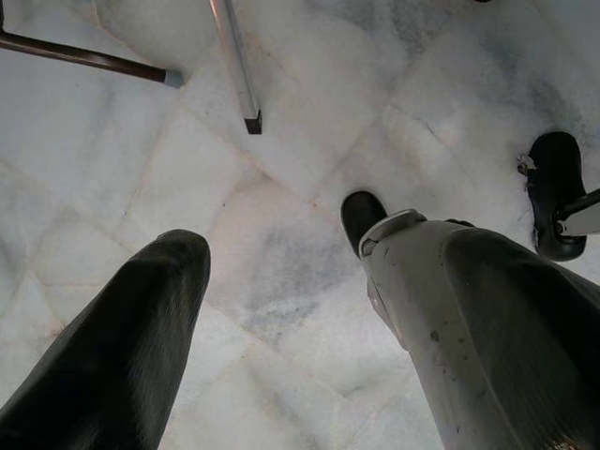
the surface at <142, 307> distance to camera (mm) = 64
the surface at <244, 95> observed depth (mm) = 529
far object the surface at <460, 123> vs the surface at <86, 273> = surface at <86, 273>
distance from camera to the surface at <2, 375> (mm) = 734
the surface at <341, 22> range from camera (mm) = 569
